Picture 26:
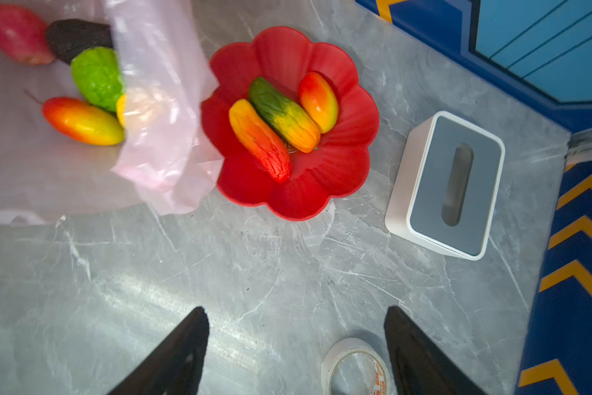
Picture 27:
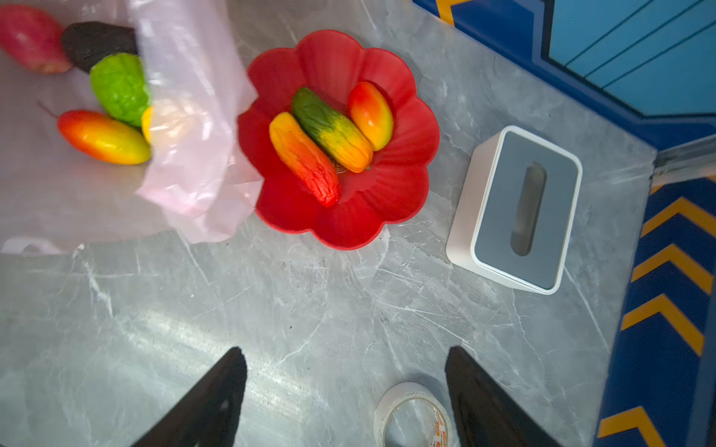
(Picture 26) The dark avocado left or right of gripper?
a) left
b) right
a) left
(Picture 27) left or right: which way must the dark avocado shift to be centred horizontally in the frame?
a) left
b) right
b) right
